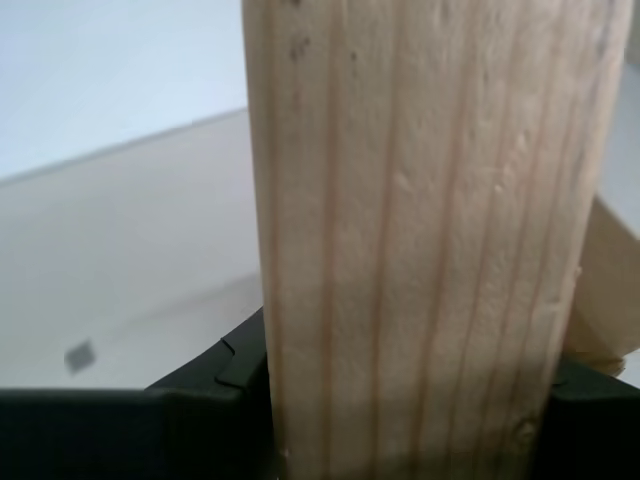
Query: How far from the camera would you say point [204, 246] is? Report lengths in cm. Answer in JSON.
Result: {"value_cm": 45.5}
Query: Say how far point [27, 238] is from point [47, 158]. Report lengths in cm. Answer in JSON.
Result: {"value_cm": 10.9}
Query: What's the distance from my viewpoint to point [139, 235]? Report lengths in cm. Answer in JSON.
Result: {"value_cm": 44.7}
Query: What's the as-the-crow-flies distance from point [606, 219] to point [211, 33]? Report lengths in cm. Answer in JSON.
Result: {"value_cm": 45.6}
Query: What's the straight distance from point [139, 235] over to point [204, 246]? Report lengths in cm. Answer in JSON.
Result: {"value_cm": 7.4}
